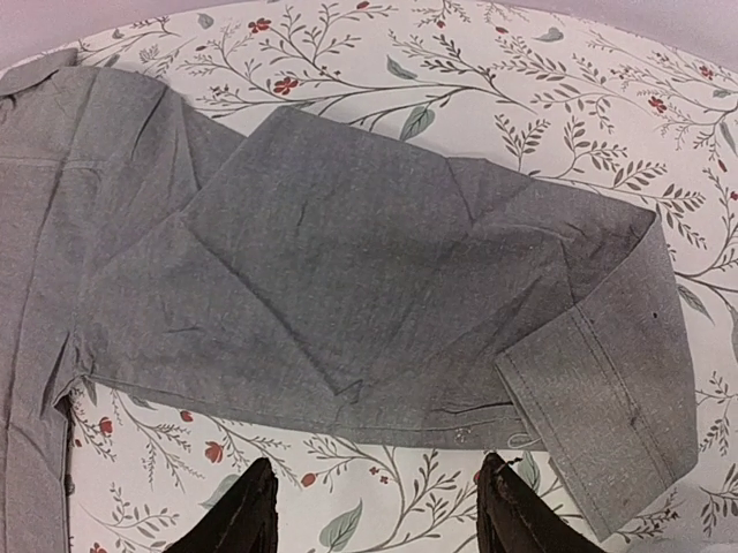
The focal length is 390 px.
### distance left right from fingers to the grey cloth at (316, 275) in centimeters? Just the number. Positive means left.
2.8

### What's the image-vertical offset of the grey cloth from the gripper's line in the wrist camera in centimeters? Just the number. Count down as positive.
-0.2

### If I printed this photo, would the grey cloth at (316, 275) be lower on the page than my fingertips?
no

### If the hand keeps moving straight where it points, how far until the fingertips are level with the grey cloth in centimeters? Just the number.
11.7

